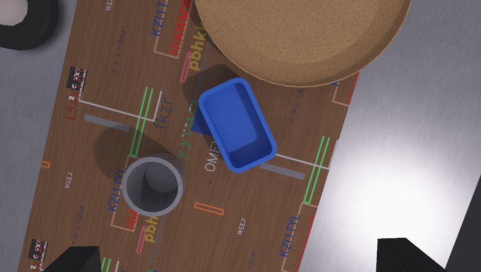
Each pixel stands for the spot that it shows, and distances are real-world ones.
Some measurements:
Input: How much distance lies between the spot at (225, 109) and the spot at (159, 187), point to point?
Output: approximately 12.0 cm
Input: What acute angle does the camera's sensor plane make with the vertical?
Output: approximately 84°
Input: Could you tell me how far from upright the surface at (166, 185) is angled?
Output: approximately 90°
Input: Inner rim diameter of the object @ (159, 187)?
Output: approximately 5.2 cm
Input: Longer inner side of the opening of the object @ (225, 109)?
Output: approximately 8.6 cm
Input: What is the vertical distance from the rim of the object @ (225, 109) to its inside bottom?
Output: approximately 2.6 cm
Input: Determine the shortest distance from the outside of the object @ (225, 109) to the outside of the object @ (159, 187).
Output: approximately 4.5 cm
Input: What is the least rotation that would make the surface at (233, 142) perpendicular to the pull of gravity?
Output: approximately 0°
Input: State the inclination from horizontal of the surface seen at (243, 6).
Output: approximately 0°
